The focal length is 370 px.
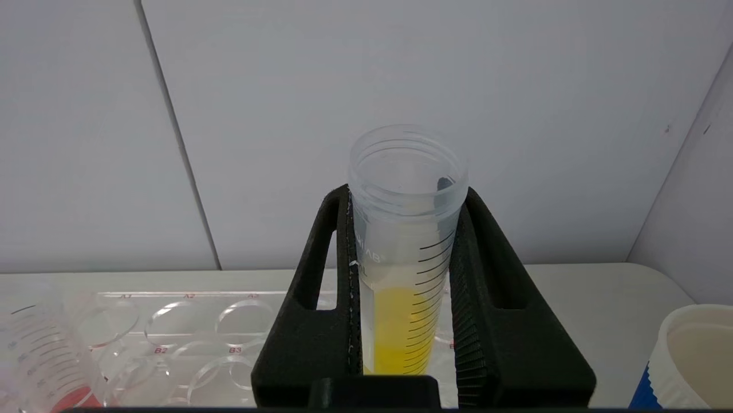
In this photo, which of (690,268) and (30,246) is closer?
(690,268)

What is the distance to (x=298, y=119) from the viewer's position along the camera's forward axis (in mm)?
276

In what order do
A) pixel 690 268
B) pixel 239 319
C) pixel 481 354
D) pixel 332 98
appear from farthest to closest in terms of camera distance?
1. pixel 690 268
2. pixel 332 98
3. pixel 239 319
4. pixel 481 354

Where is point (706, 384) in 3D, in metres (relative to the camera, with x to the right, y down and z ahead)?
(0.151, 0.077, 0.166)

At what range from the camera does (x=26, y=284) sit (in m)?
0.323

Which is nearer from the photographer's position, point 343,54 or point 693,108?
point 343,54

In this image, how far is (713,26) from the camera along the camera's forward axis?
0.821ft

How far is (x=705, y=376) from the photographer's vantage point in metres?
0.168

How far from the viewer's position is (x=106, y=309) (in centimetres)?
21.1

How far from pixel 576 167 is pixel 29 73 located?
410 millimetres

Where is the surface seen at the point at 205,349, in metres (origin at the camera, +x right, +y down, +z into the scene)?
(-0.107, 0.090, 0.244)

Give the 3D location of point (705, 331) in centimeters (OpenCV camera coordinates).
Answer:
(15.9, 5.7, 17.5)

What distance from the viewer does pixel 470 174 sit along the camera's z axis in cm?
30.6

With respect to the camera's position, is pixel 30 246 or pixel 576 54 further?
pixel 30 246

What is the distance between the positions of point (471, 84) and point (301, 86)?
121 mm

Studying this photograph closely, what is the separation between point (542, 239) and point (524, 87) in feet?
0.485

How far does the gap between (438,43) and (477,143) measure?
0.268ft

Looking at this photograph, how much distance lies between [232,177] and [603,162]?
0.303m

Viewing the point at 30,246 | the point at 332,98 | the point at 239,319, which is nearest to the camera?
the point at 239,319

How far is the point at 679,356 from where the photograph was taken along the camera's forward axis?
169 mm

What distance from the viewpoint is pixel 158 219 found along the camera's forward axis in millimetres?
322

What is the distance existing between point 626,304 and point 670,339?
0.149 m

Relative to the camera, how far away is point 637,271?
330 mm
